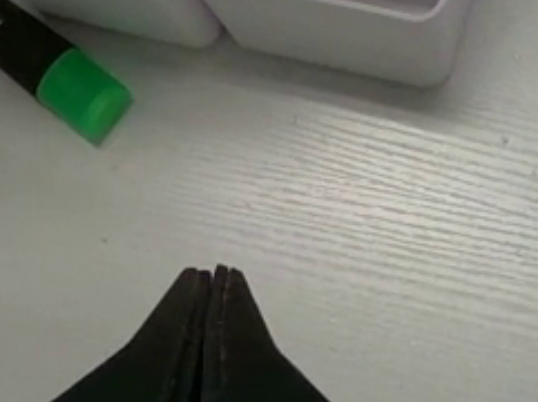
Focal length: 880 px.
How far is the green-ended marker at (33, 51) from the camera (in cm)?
37.7
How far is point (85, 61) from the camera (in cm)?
36.5
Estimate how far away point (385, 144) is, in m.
0.339
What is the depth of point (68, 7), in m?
0.364
